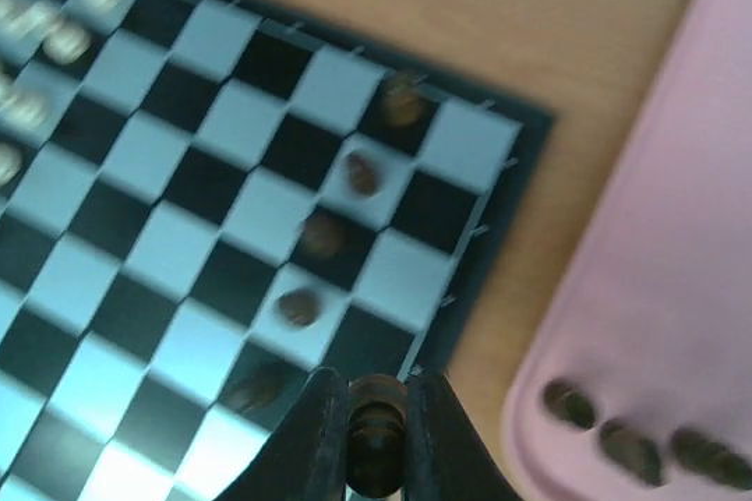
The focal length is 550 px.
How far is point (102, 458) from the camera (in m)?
0.219
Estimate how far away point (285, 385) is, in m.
0.218
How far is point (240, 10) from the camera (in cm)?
25.8
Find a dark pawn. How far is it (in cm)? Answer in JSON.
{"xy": [297, 306], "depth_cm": 22.1}
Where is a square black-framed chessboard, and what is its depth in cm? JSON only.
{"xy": [102, 320], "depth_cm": 23.0}
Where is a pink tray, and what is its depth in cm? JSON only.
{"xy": [682, 318], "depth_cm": 22.6}
